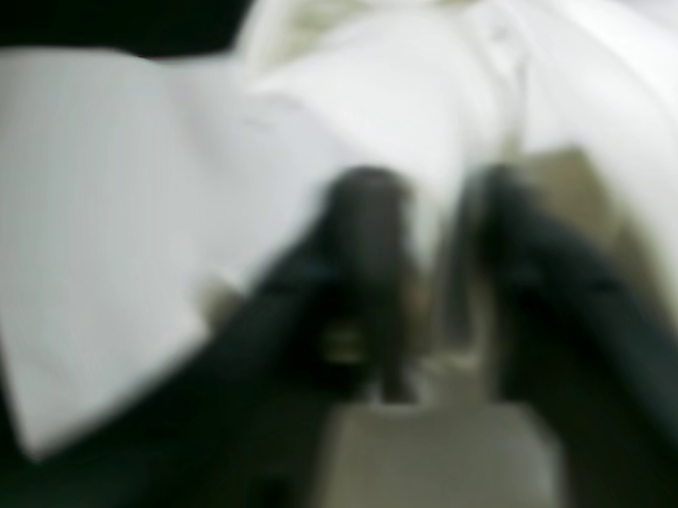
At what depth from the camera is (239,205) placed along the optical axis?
9.84 inches

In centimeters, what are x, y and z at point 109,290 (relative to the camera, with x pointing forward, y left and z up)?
(27.9, 10.2, -1.6)

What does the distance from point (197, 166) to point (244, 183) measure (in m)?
0.025

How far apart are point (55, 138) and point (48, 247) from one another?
0.053 m

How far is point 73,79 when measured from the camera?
288mm

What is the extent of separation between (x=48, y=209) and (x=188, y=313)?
9.6 centimetres

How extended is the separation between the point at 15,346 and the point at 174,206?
0.380ft

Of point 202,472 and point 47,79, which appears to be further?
point 47,79

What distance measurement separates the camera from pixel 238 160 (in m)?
0.250

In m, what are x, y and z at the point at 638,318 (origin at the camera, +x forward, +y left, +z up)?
(0.069, -0.039, -0.009)

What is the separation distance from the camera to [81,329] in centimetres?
28.6

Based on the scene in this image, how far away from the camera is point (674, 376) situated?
59 millimetres

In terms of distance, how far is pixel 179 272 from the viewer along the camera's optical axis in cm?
26.2

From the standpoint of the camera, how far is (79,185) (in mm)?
288

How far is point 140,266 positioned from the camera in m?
0.271

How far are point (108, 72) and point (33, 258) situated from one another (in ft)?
0.323

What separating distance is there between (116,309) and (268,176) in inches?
3.78

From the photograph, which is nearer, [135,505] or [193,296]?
[135,505]

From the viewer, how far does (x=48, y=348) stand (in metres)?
0.297

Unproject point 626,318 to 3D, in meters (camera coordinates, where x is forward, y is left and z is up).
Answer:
(0.069, -0.038, -0.009)
